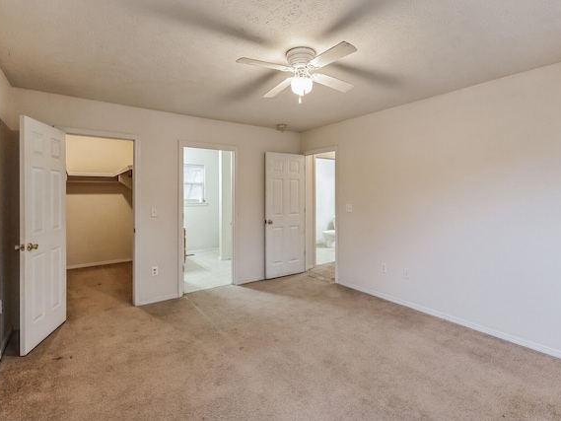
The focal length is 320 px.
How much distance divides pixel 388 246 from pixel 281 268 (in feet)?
5.90

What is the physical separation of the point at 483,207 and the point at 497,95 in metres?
1.02

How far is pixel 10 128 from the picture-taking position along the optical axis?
9.87 ft

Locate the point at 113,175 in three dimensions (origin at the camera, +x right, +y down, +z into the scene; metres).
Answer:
(-2.95, -0.61, 5.73)

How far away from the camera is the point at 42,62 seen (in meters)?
2.55

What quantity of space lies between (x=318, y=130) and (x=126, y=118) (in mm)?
2638

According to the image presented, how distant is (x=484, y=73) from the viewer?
8.75 feet

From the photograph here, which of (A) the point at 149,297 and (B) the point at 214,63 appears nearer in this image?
(B) the point at 214,63

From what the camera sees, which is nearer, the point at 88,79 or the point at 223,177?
the point at 88,79

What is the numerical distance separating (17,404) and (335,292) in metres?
3.22

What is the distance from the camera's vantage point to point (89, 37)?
215 cm

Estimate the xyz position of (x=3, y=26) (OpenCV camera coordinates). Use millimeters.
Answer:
(-1708, -1139, 2015)

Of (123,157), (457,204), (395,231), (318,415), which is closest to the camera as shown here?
(318,415)

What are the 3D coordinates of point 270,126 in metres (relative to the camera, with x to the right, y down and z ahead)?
(-0.14, -1.26, 4.76)

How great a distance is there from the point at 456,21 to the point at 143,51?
2.12m

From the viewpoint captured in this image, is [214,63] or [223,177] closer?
[214,63]

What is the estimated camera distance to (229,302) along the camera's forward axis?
3877 mm

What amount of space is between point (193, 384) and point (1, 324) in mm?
1794

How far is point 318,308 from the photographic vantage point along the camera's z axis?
11.9ft

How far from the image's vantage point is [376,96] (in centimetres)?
332

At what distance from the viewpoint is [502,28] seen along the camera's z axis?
196 cm

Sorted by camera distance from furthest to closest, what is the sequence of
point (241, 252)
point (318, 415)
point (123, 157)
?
point (123, 157) > point (241, 252) > point (318, 415)

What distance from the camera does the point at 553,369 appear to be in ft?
7.62
